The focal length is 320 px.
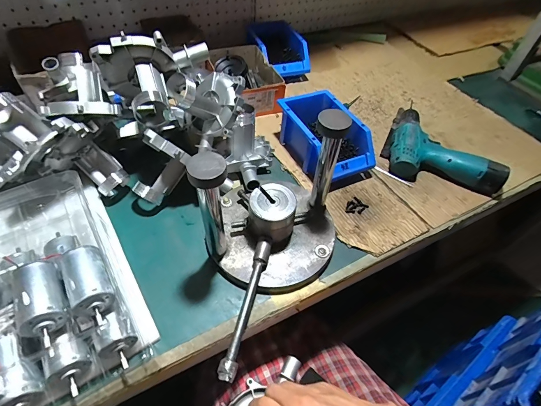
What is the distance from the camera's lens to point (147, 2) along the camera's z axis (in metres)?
0.694

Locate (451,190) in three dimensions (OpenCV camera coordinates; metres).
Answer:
(0.315, -0.021, 0.551)

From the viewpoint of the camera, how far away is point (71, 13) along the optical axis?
65.3 centimetres

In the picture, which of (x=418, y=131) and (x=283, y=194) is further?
(x=418, y=131)

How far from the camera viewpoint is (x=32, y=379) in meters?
0.321

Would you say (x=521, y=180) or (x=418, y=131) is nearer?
(x=418, y=131)

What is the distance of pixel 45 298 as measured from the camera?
1.072 ft

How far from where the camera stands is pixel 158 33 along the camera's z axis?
0.428m

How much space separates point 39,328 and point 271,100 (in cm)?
51.8

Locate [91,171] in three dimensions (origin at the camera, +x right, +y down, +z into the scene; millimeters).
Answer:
(-289, -50, 512)

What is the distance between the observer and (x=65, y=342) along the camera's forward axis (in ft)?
1.102

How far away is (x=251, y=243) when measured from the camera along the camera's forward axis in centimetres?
46.5

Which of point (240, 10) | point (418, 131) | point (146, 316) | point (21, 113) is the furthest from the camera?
point (240, 10)

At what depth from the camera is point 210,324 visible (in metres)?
0.406

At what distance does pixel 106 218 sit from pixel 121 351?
0.712 feet

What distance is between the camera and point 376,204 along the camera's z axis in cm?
53.3

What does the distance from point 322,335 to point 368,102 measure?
48.7cm

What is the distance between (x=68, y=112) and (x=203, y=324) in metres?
0.350

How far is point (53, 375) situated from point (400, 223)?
1.603ft

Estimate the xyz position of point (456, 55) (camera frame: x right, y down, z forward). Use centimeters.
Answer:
(43.8, -34.6, 74.7)

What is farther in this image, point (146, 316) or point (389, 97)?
point (389, 97)

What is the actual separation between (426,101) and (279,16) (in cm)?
43.2

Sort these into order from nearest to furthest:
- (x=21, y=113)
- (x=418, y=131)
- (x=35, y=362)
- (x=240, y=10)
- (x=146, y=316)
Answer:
(x=35, y=362) → (x=146, y=316) → (x=21, y=113) → (x=418, y=131) → (x=240, y=10)
